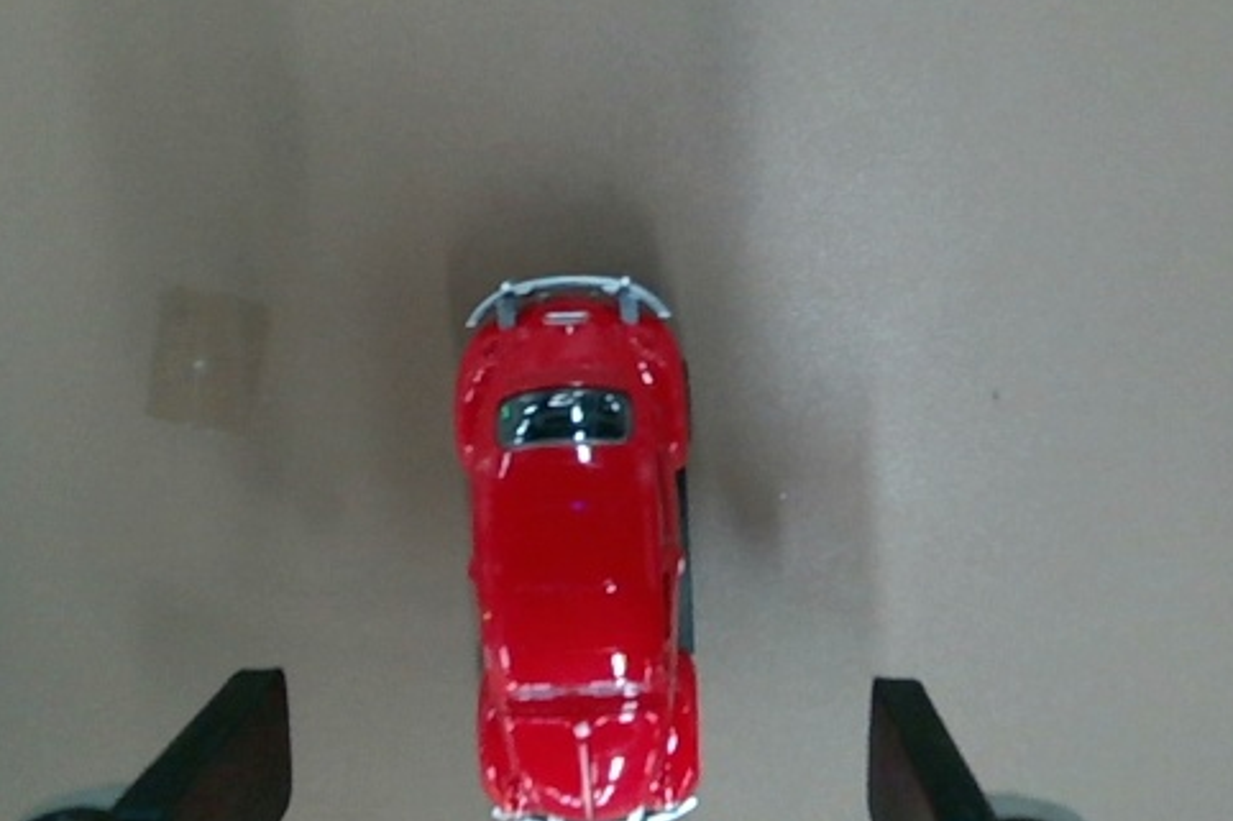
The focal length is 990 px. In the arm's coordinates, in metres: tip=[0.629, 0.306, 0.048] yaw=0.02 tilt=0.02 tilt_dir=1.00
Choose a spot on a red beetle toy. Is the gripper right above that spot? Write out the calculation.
Red beetle toy: pixel (576, 563)
Where the gripper would land: (592, 665)
Gap right in the image: about -0.002 m
Gap up in the image: about 0.019 m
Image right, in the arm's axes = (cos(yaw), sin(yaw)) = (cos(0.02), sin(0.02)) = (1.000, 0.020)
Image up, in the arm's axes = (-sin(yaw), cos(yaw)) = (-0.020, 1.000)
Move = gap right * image right + gap up * image up = -0.002 * (1.000, 0.020) + 0.019 * (-0.020, 1.000) = (-0.002, 0.019) m
Target = tip + move = (0.629, 0.306) + (-0.002, 0.019) = (0.627, 0.325) m
Length of the move = sqrt((-0.002)^2 + 0.019^2) = 0.019 m
Lined up (within 0.02 m)? 0.019 < 0.02, so yes
